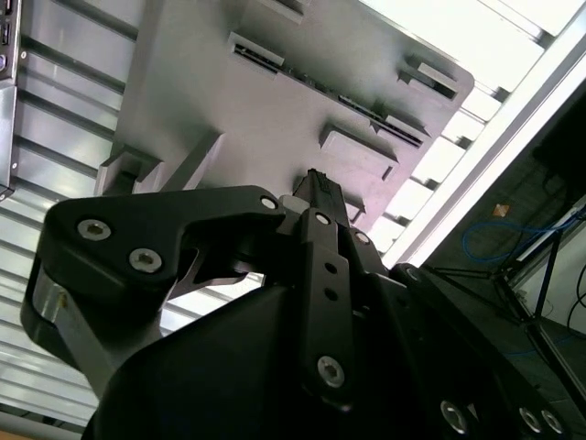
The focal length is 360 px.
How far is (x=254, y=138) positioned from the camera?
270 millimetres

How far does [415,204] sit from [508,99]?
3.96 inches

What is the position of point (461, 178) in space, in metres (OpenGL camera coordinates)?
(0.135, 0.031, -0.287)

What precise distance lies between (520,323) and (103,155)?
1152 mm

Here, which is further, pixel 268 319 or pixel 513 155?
pixel 513 155

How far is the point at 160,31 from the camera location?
23.6cm

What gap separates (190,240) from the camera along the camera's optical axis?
9.6 centimetres

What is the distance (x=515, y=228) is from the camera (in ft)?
4.066

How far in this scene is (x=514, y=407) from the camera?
0.263 feet

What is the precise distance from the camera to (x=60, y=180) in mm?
304

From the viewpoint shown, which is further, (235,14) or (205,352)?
(235,14)

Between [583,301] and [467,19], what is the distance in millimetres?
1420

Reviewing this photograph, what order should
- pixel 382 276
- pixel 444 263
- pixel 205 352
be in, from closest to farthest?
1. pixel 205 352
2. pixel 382 276
3. pixel 444 263

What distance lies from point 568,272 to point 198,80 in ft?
4.500

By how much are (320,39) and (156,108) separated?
0.413 ft

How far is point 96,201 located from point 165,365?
0.043m

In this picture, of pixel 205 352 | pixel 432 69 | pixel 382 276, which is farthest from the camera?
pixel 432 69

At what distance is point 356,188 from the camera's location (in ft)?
0.946

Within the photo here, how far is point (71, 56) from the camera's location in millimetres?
253

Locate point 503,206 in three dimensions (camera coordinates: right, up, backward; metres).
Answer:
(0.701, 0.034, -1.196)

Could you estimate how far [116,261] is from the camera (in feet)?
0.236

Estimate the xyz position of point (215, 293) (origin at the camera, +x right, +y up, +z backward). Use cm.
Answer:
(-7.7, -7.8, -36.7)

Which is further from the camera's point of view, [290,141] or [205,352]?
[290,141]
